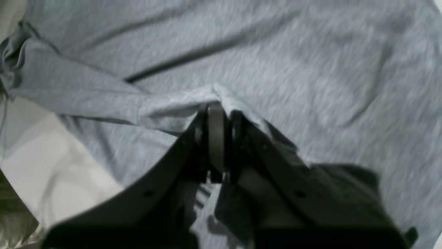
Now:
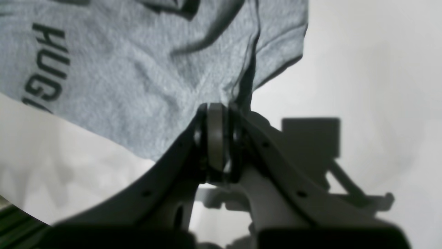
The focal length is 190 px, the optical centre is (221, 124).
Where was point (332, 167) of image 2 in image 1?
out of view
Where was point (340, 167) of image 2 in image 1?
out of view
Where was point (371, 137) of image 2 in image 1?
out of view
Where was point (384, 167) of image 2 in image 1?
out of view
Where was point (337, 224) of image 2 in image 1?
on the gripper
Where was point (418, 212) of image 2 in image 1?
out of view
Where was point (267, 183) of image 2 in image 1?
on the gripper
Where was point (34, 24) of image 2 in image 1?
hidden
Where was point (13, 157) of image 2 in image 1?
out of view
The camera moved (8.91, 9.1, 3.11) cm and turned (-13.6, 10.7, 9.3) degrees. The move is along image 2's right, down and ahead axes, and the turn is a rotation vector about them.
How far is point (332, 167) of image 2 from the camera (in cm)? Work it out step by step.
Same point in image 1: out of view, so can't triangulate
Depth ≈ 15.3 cm
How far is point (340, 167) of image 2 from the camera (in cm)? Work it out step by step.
Same point in image 1: out of view, so can't triangulate
Depth ≈ 15.2 cm
